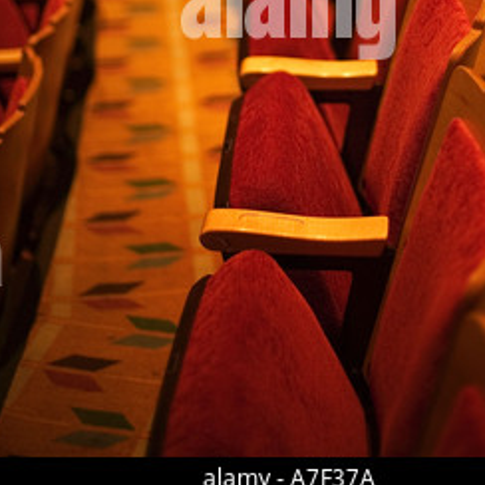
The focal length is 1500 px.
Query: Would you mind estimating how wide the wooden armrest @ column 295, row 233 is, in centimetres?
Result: Somewhere near 6.4 centimetres.
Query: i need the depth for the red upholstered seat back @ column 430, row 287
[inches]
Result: Its depth is about 81.3 inches.
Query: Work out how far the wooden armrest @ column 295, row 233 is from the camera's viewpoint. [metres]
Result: 2.408 metres.
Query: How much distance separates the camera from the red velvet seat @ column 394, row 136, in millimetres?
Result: Roughly 2592 millimetres.
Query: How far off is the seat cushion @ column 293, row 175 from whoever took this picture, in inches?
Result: Depth: 102.1 inches.
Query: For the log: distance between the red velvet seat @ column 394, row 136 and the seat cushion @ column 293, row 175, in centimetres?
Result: ~18.8 centimetres
